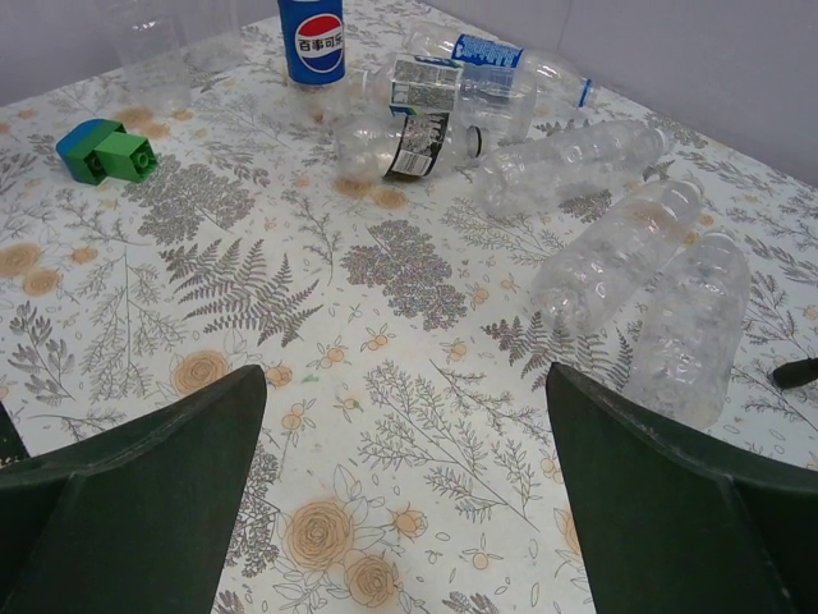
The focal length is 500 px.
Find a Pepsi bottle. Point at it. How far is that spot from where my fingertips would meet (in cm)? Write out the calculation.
Where the fingertips would meet: pixel (404, 377), depth ≈ 14.9 cm
Pepsi bottle: pixel (311, 22), depth ≈ 44.5 cm
Ahead = object depth - fingertip depth = 44.5 - 14.9 = 29.6 cm
Right of the fingertips ≈ -8.6 cm
Down from the fingertips ≈ -27.9 cm
Distance = sqrt(ahead^2 + right^2 + down^2) = sqrt(29.6^2 + (-8.6)^2 + (-27.9)^2) = 41.6 cm
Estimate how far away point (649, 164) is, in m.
0.499
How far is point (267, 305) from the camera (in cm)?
40.7
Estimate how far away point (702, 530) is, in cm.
7.0
